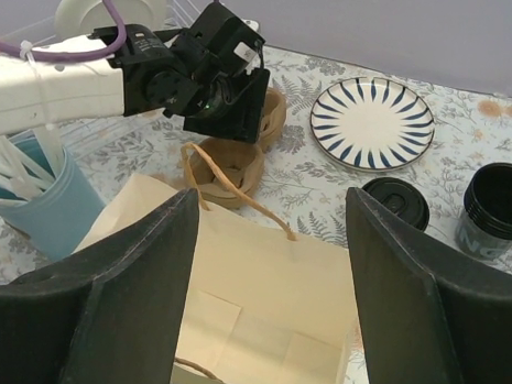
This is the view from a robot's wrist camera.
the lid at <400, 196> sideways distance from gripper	Right by 15.3 centimeters
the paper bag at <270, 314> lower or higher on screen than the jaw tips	Lower
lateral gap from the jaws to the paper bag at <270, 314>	Left by 0.5 centimeters
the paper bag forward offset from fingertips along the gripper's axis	10.5 centimeters
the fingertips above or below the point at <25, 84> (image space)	Below
